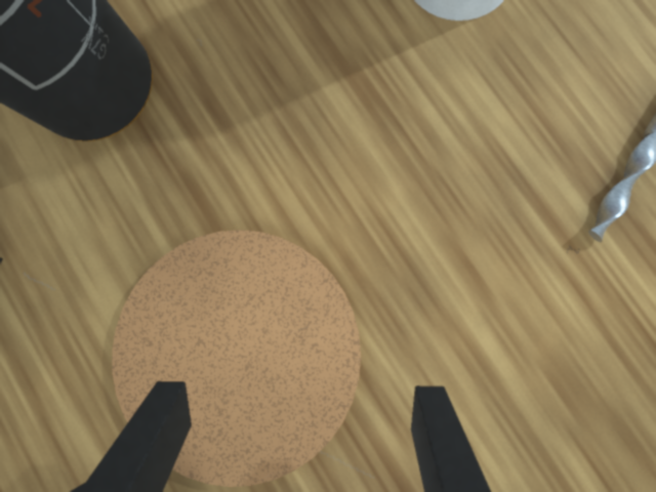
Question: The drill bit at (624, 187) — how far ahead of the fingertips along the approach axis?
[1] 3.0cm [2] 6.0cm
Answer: [2]

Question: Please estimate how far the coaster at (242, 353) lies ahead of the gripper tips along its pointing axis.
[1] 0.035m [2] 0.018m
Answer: [1]

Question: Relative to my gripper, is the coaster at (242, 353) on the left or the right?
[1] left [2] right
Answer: [1]

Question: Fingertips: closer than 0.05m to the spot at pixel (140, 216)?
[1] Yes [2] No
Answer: [2]

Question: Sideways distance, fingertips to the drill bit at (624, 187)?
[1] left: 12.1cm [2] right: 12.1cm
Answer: [2]

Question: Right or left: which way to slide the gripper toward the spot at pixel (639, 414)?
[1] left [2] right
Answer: [2]

